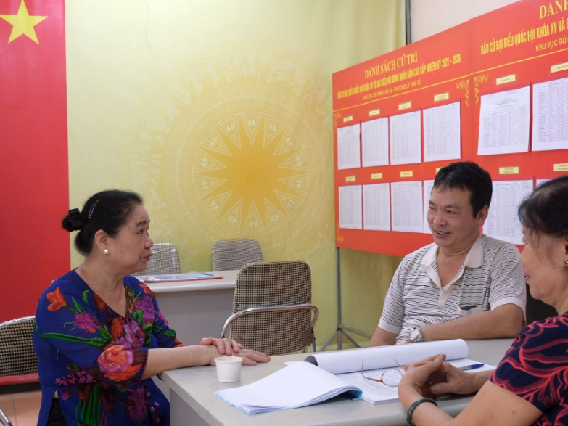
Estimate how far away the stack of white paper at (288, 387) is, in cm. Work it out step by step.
Opposite edges: (214, 393), (361, 391)
Real span across the view ~ 34.2 cm
Span in the image = sqrt((361 - 214)**2 + (393 - 391)**2) = 147 px
Focal length ~ 640 px
Depth = focal length * real span / span in the image = 640 * 34.2 / 147 = 148.9 cm
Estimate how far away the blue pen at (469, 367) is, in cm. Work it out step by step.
Opposite edges: (460, 369), (483, 364)
Real span across the view ~ 6.7 cm
Span in the image = sqrt((483 - 460)**2 + (369 - 364)**2) = 24 px
Depth = focal length * real span / span in the image = 640 * 6.7 / 24 = 178.7 cm
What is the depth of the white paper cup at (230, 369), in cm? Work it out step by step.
Opposite edges: (214, 360), (242, 360)
Real span across the view ~ 7.2 cm
Span in the image = 242 - 214 = 28 px
Depth = focal length * real span / span in the image = 640 * 7.2 / 28 = 164.6 cm
